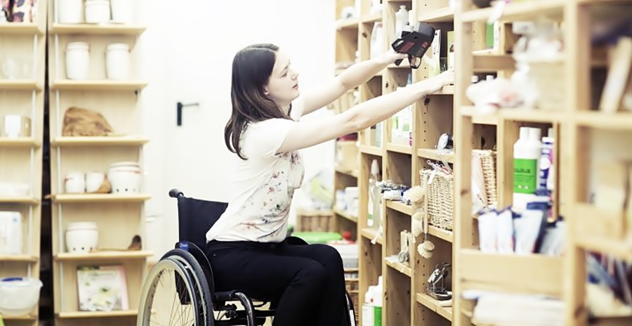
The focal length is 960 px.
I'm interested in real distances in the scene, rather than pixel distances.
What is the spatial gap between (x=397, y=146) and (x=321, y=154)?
243 cm

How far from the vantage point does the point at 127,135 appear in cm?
503

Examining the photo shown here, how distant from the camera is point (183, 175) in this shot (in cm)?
622

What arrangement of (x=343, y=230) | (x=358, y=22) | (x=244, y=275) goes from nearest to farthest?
1. (x=244, y=275)
2. (x=358, y=22)
3. (x=343, y=230)

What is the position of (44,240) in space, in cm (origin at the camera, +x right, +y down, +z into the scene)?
(-147, 42, 522)

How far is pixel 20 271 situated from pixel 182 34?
1960mm

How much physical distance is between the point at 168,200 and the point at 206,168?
0.34 meters

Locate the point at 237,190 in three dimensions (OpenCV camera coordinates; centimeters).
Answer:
(-28, 10, 346)

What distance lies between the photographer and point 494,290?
2.25 metres

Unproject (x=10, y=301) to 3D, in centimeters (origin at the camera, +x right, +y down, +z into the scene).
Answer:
(-146, 66, 460)

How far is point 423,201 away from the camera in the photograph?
367 centimetres

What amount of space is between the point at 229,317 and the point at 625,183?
1719 mm

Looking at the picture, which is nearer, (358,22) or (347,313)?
(347,313)

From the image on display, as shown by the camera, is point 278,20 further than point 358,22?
Yes

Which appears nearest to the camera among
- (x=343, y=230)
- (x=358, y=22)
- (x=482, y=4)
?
(x=482, y=4)

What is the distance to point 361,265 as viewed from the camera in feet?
15.2

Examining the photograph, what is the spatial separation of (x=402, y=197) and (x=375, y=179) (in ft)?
1.96

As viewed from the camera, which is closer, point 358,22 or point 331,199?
point 358,22

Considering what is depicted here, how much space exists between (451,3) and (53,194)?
2430 mm

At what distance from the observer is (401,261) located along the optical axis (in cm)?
397

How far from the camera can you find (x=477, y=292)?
2.28m

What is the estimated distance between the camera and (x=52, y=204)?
4973mm

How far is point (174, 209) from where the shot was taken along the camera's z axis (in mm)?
6129
